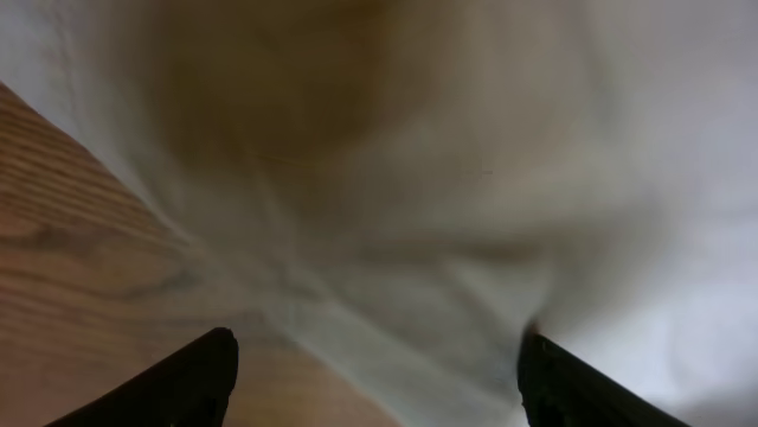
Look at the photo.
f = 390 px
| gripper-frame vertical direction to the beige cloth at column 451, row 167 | up |
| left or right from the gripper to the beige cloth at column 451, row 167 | right |
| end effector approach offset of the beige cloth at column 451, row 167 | 0.02m |
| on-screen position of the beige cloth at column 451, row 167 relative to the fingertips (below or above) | above |
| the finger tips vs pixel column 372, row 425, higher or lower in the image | higher |
